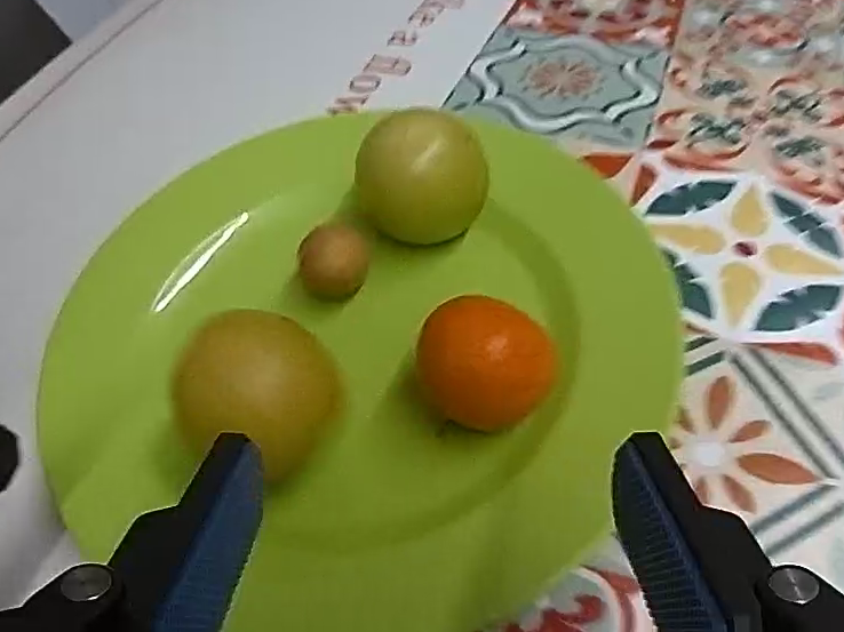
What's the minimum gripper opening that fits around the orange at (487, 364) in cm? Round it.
about 4 centimetres
